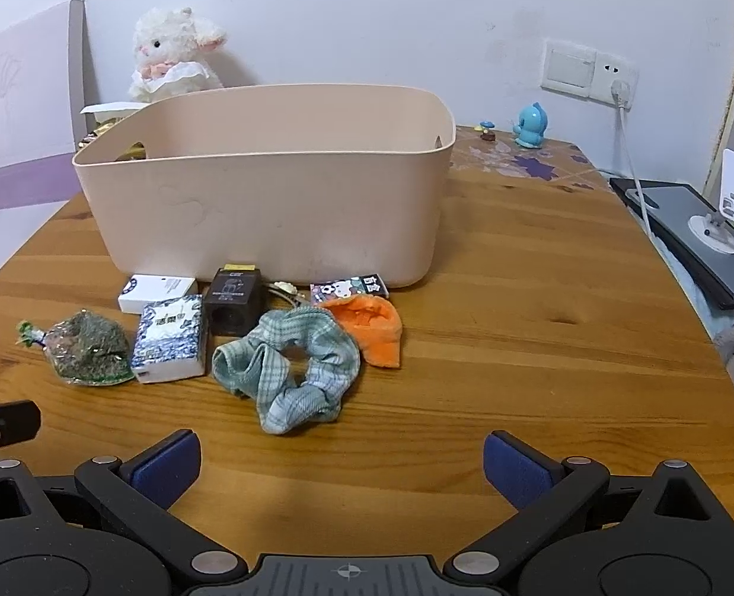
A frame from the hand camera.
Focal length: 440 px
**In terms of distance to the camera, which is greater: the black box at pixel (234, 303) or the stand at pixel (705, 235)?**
The stand.

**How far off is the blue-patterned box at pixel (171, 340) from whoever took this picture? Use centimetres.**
26.5 cm.

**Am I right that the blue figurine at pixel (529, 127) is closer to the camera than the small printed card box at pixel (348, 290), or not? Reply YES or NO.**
NO.

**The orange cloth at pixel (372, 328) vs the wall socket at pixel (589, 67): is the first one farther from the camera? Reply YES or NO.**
NO.

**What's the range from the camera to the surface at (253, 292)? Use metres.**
0.294 m.

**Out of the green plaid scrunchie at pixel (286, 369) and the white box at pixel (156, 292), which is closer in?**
The green plaid scrunchie.

